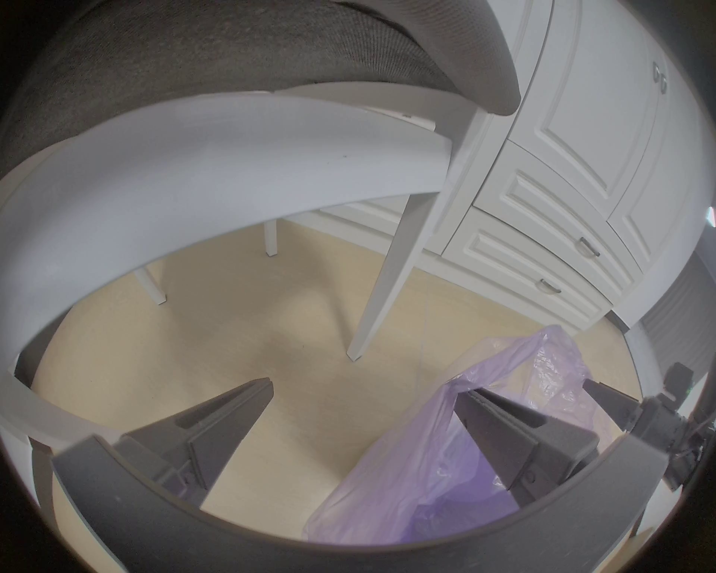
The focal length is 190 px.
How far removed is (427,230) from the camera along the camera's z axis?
0.549 ft

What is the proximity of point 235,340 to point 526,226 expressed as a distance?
0.753 metres

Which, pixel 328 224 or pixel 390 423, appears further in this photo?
pixel 328 224

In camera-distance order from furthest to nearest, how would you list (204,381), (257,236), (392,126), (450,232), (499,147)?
(257,236) > (450,232) > (499,147) > (204,381) > (392,126)

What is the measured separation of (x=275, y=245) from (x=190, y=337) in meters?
0.321

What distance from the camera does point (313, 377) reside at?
343 mm

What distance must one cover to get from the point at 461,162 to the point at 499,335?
59.3 cm

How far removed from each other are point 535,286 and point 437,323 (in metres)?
0.392

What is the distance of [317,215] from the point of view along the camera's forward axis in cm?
60.9

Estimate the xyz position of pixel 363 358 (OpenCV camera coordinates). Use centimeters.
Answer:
(1.3, 15.0, 39.2)

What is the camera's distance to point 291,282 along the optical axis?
1.580 feet

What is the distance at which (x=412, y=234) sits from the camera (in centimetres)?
16.6

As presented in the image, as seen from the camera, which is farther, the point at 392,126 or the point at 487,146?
the point at 487,146

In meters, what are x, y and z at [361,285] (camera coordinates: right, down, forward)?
(0.011, -0.004, 0.528)

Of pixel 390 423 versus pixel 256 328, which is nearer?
pixel 390 423

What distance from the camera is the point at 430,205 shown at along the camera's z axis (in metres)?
0.142

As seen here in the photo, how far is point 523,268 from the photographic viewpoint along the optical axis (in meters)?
0.480

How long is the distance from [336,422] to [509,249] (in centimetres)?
61.5

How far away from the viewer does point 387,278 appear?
21.2 centimetres

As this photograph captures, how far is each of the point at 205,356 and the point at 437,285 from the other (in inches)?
25.56

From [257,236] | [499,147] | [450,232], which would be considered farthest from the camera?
[257,236]

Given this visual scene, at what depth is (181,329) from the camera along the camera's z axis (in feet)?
1.076

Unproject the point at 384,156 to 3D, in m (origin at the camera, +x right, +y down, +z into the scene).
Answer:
(0.012, -0.058, 0.076)
